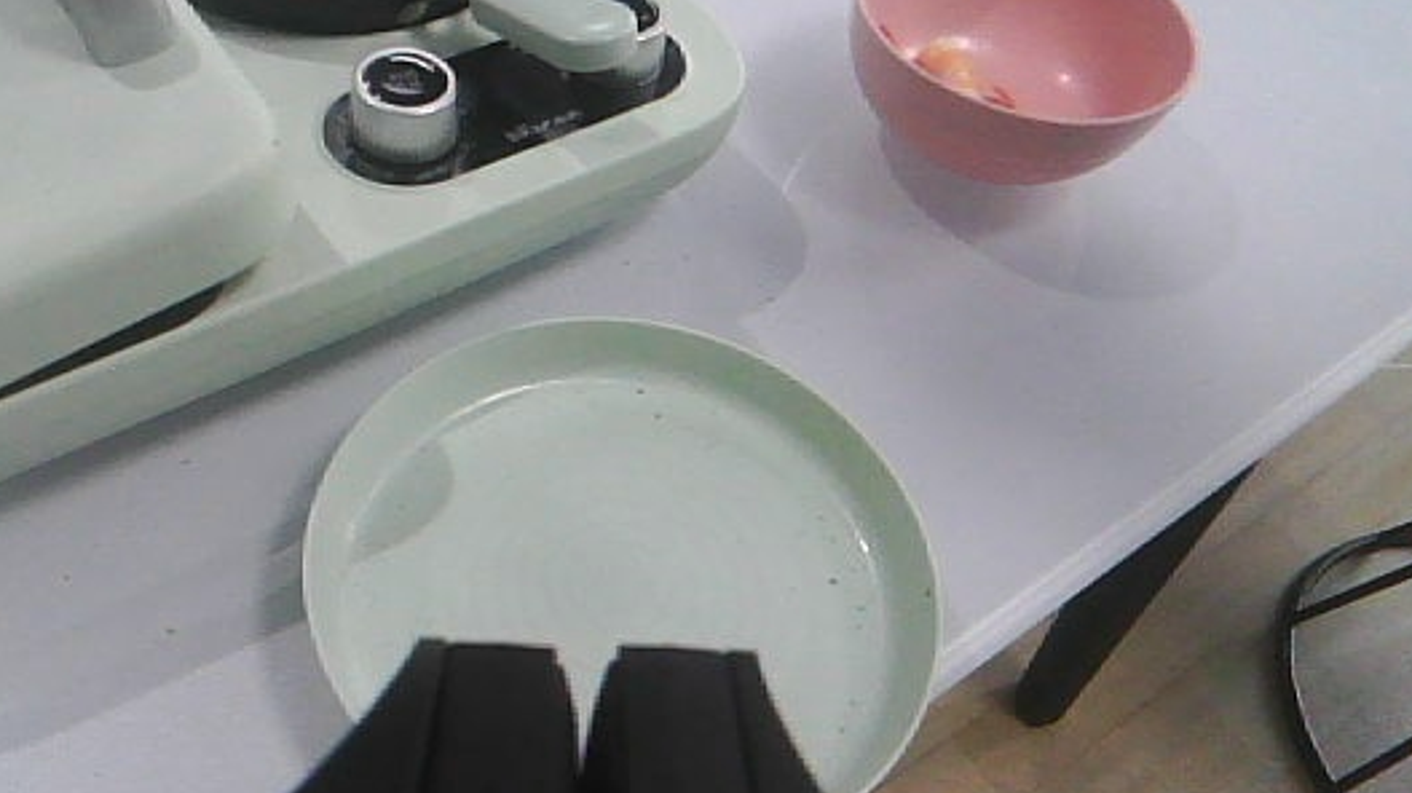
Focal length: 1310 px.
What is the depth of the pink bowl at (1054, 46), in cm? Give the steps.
Actual size ≈ 13.5 cm
Edge pixels: (853, 48), (1193, 48)
Apparent size = 1193 − 853 = 340 px
Distance from the camera = focal length × actual size ÷ apparent size = 1310 × 13.5 ÷ 340 = 52.0 cm
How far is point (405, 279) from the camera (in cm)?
40.7
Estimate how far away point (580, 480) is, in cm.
41.8
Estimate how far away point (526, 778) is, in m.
0.10
